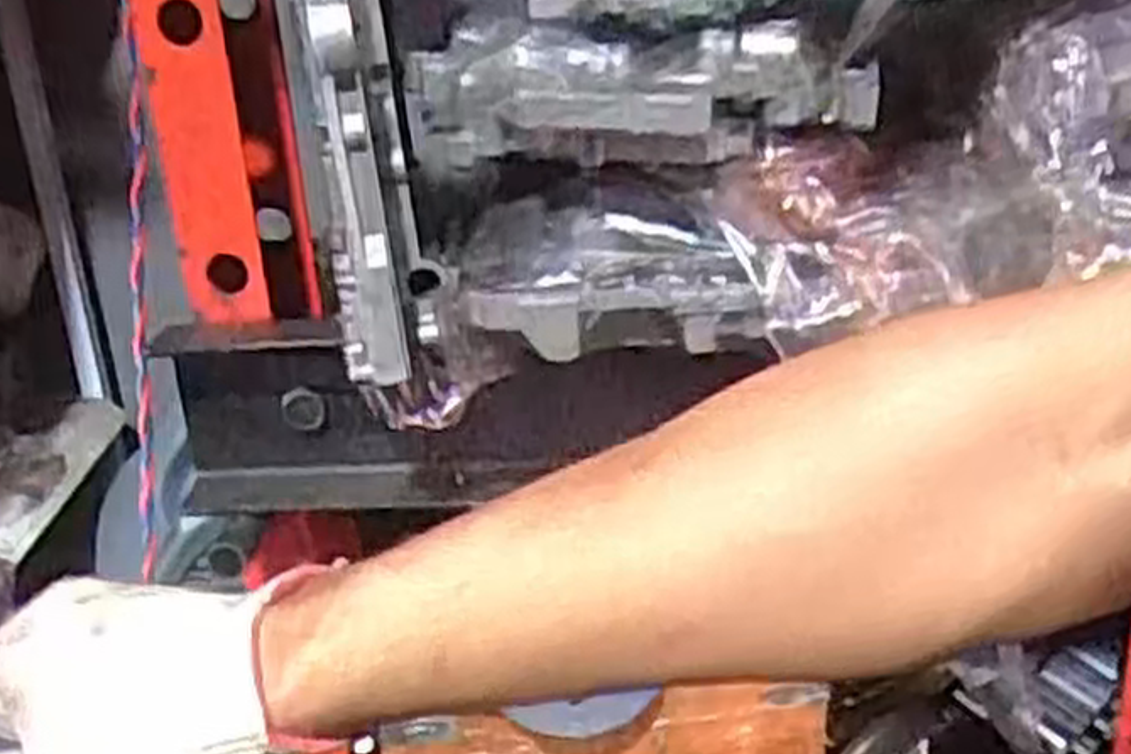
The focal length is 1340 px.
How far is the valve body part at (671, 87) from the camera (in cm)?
54.9
